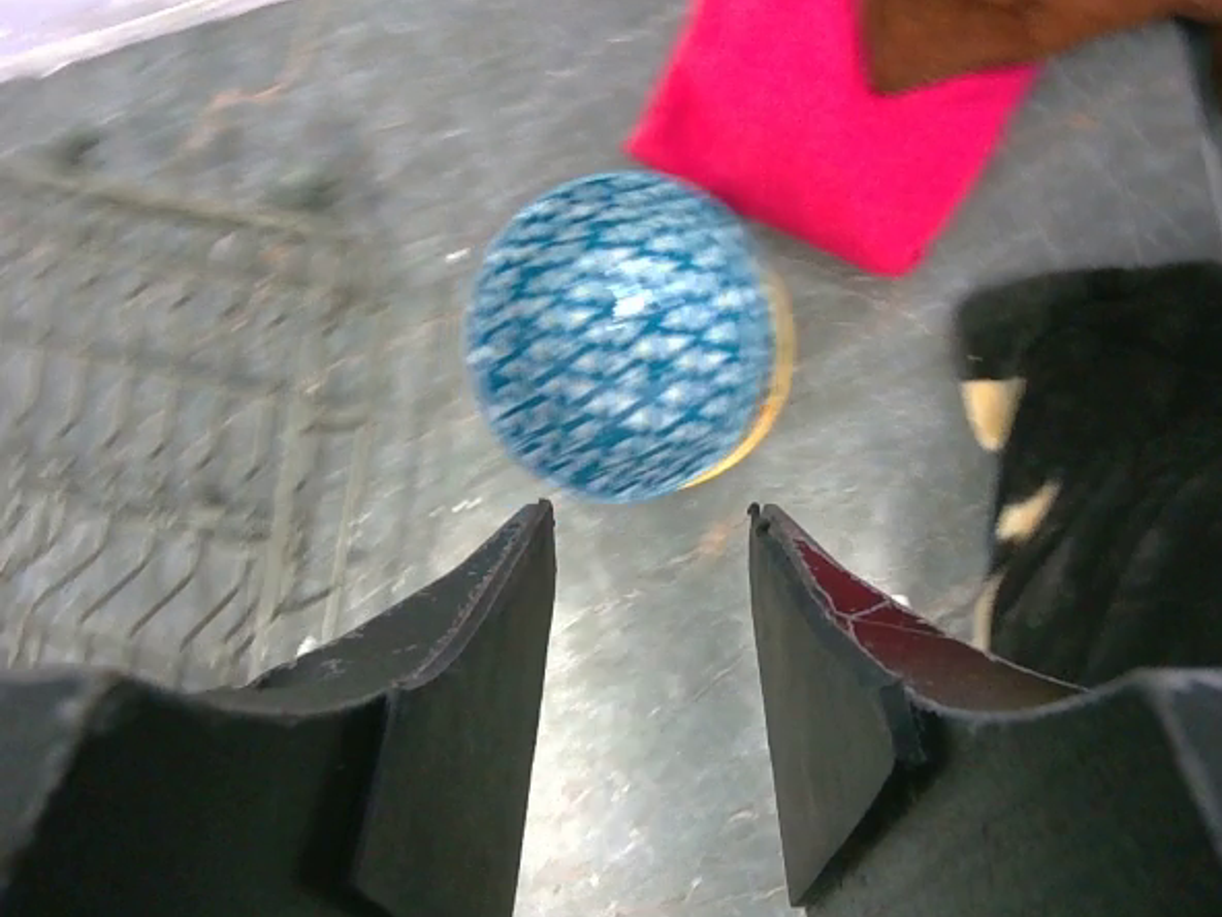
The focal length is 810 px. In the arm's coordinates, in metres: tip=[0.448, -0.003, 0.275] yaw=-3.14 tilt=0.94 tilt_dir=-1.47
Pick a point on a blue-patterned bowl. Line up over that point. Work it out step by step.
Blue-patterned bowl: at (626, 323)
Where the gripper would land: (719, 497)
Offset right in the picture ≈ -0.023 m
Offset up in the picture ≈ 0.061 m
Picture right, in the arm's axes = (cos(yaw), sin(yaw)) = (cos(-3.14), sin(-3.14)) = (-1.000, -0.002)
Picture up, in the arm's axes = (-sin(yaw), cos(yaw)) = (0.002, -1.000)
Move = offset right · picture right + offset up · picture up = -0.023 · (-1.000, -0.002) + 0.061 · (0.002, -1.000) = (0.023, -0.061) m
Goal = tip + move = (0.448, -0.003) + (0.023, -0.061) = (0.471, -0.064) m
Length of the move = √(0.023² + (-0.061)²) = 0.065 m
Already lined up (within 0.02 m)? 0.065 ≥ 0.02, so no
